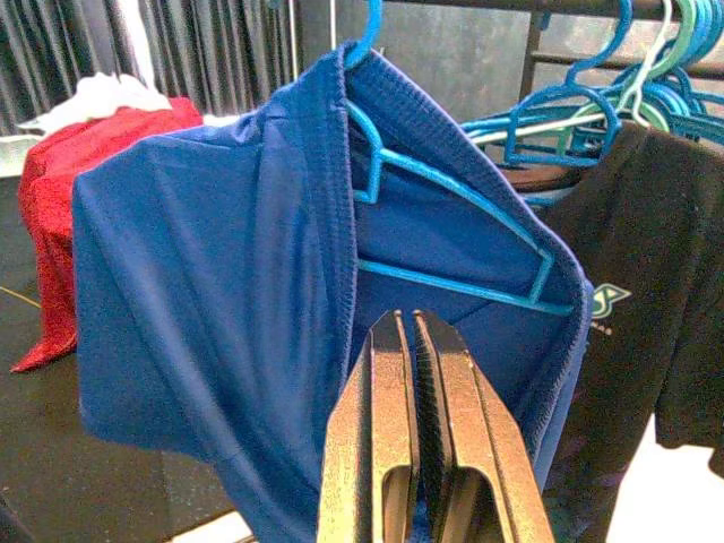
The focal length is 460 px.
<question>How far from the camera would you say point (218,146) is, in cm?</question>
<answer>about 25.5 cm</answer>
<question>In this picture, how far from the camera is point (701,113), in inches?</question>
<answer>about 12.5 in</answer>
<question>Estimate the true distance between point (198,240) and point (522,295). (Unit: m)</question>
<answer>about 0.192 m</answer>
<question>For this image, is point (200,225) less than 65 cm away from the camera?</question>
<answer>yep</answer>
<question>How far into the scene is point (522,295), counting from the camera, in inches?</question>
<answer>about 10.1 in</answer>
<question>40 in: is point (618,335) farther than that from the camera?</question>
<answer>nope</answer>
